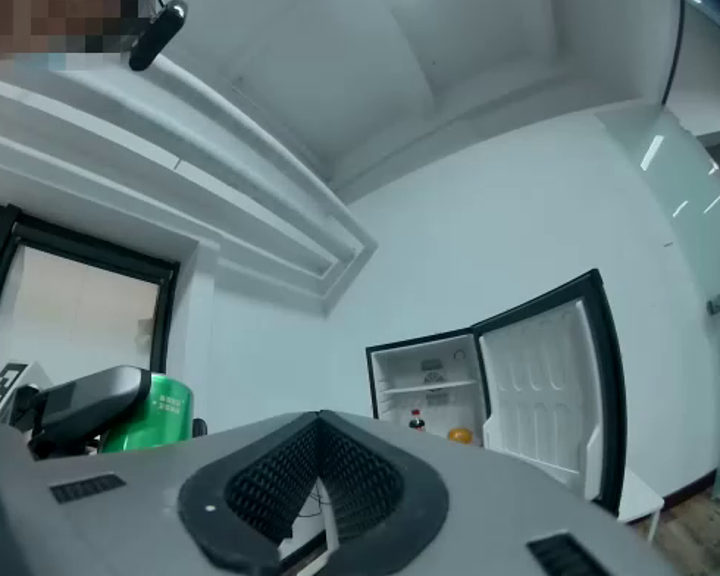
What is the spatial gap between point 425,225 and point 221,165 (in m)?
1.206

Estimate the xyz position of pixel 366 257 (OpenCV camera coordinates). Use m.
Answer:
(0.049, -0.215, 1.592)

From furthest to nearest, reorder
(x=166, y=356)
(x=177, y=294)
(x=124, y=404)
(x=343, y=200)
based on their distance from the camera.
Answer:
(x=343, y=200) → (x=177, y=294) → (x=166, y=356) → (x=124, y=404)

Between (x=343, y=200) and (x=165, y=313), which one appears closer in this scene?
(x=165, y=313)

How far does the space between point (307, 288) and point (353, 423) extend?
153.9 cm

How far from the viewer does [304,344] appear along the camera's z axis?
53.17 inches

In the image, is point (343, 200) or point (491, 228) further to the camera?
point (343, 200)

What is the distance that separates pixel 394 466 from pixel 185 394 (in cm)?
13.6

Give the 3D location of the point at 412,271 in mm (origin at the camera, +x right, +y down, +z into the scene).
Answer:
(322, -105, 1380)

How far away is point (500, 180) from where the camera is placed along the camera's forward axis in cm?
129.1

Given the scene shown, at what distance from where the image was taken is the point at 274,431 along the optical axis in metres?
0.077

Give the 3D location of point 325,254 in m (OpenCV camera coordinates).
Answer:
(-0.259, -0.255, 1.674)

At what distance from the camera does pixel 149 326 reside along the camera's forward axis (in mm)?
702

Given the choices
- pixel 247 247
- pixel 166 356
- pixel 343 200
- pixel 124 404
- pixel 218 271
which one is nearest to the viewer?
pixel 124 404

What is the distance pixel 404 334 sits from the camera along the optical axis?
1271mm

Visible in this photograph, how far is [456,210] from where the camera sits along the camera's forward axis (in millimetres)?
1367

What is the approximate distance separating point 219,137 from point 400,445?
1.637 meters

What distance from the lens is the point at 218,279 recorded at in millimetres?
954

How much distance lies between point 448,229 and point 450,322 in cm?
57.1

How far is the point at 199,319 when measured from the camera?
0.741 m

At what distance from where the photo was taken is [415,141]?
1.779 m

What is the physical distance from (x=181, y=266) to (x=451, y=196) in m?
1.658
